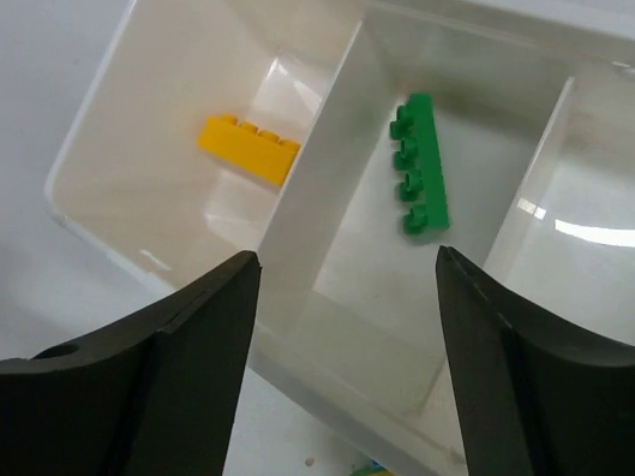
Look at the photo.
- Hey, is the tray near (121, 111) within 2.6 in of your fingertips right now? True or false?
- false
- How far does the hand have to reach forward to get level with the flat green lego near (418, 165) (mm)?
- 71 mm
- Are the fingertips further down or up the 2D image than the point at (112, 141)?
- down
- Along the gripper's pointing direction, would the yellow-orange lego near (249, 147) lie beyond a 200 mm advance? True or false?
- false
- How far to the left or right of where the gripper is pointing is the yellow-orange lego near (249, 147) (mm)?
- left: 54 mm
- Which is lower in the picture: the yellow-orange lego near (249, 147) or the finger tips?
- the finger tips
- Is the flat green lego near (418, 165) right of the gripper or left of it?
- right
